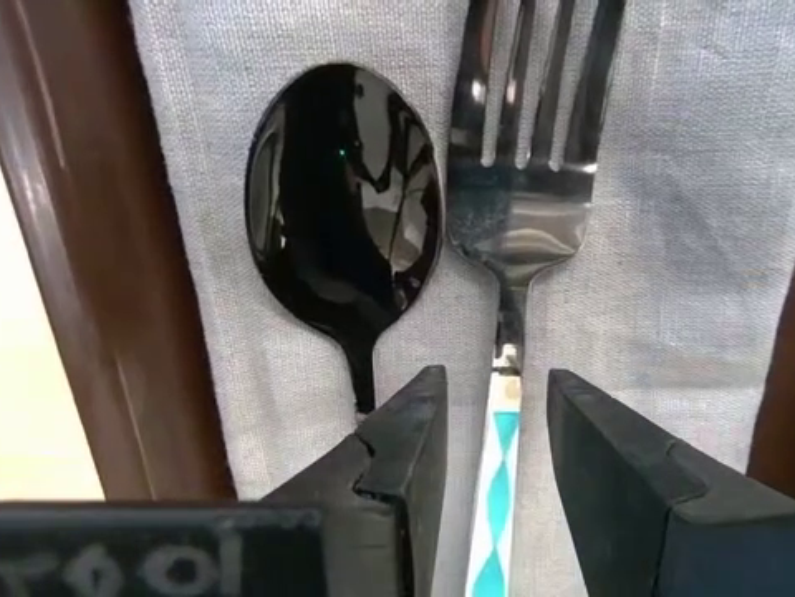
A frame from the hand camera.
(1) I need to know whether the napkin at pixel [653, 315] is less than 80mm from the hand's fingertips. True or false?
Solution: True
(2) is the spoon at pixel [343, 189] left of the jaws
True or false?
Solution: True
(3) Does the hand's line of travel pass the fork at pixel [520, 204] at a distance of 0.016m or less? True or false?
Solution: False
